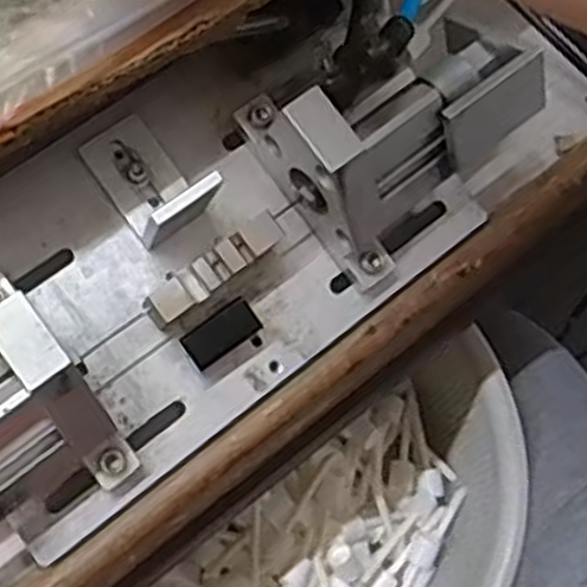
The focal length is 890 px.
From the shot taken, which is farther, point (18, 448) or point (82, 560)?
point (82, 560)

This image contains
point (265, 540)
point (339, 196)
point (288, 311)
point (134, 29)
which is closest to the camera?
point (134, 29)

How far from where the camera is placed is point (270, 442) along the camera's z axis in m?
0.46

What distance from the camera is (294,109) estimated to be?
38.6 cm

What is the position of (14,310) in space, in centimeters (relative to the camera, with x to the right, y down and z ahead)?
(-11.0, 0.7, 34.6)

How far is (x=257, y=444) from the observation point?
1.456ft

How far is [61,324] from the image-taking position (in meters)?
0.42

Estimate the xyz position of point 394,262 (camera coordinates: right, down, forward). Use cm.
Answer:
(5.1, -1.6, 45.7)

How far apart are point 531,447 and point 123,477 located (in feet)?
1.08

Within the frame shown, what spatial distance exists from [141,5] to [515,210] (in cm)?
23.8

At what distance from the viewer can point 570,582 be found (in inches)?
22.22

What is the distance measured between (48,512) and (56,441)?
0.05 meters

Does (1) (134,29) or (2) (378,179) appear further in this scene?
(2) (378,179)

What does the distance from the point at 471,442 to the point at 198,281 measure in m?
0.34

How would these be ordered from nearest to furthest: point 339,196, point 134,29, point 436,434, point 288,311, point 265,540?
point 134,29 → point 339,196 → point 288,311 → point 265,540 → point 436,434

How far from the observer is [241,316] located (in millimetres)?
422

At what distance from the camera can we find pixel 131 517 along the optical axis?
0.42 metres

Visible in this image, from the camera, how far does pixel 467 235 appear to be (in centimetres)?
47.6

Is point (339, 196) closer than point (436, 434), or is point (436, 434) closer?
point (339, 196)

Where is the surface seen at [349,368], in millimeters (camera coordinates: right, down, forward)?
(28, 37, 456)

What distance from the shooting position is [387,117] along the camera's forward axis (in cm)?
40.1

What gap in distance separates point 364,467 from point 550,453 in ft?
0.46

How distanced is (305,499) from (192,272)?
0.953ft
